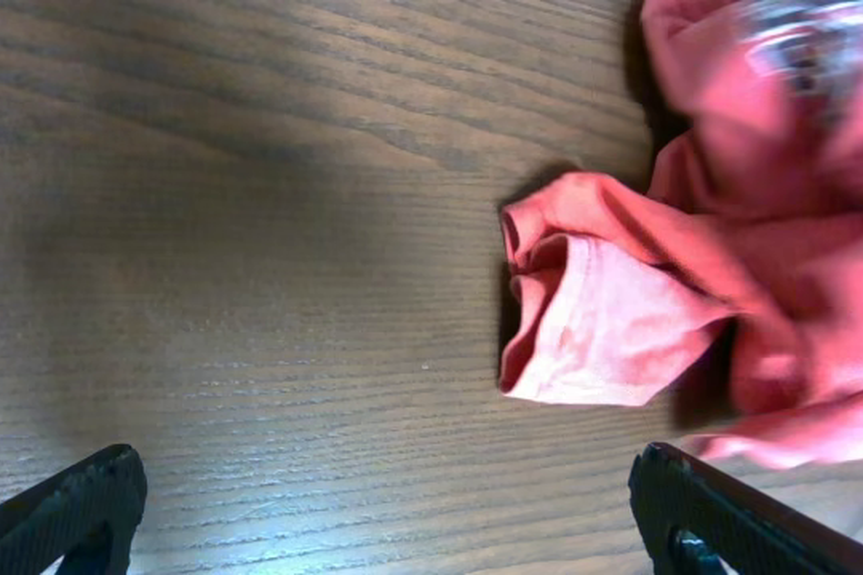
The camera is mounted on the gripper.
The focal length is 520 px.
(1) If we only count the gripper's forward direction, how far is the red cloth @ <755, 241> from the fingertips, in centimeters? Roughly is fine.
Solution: about 15cm
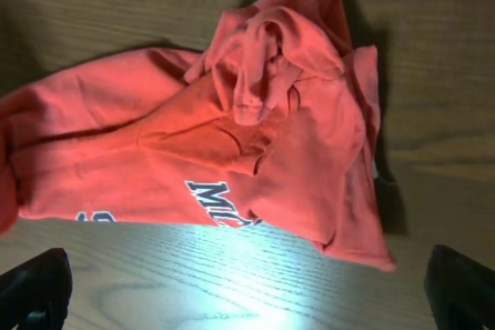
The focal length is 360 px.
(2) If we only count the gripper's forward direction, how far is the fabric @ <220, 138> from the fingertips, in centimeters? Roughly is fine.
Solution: about 23cm
